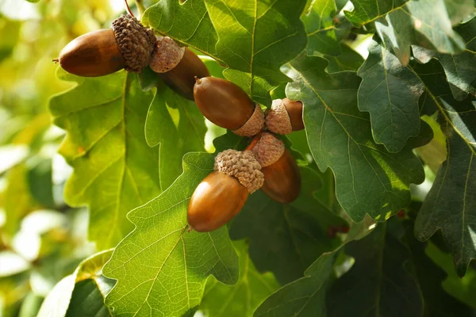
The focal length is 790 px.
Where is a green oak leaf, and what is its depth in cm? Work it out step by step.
Position in the image: (107, 150)
Endpoints: (97, 78), (117, 242)
Size in pixels = sqrt((117 - 97)**2 + (242 - 78)**2) = 165 px
Real size ~ 6.7 cm
Distance = focal length * real size / size in pixels = 790 * 6.7 / 165 = 32.1 cm
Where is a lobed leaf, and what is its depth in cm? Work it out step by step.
Position in the image: (451, 173)
Endpoints: (434, 61), (461, 275)
Size in pixels = sqrt((461 - 434)**2 + (275 - 61)**2) = 216 px
Real size ~ 7.2 cm
Distance = focal length * real size / size in pixels = 790 * 7.2 / 216 = 26.3 cm
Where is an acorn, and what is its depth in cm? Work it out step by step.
Position in the image: (109, 49)
Endpoints: (59, 63), (155, 37)
Size in pixels = sqrt((155 - 59)**2 + (63 - 37)**2) = 99 px
Real size ~ 3.2 cm
Distance = focal length * real size / size in pixels = 790 * 3.2 / 99 = 25.5 cm
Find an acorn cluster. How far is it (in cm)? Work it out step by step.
Position in the image: (213, 105)
Endpoints: (103, 29), (293, 198)
Size in pixels = sqrt((293 - 103)**2 + (198 - 29)**2) = 254 px
Real size ~ 8.4 cm
Distance = focal length * real size / size in pixels = 790 * 8.4 / 254 = 26.1 cm
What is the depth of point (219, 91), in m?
0.255
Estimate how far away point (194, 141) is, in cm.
29.7
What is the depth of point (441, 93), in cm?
26.3
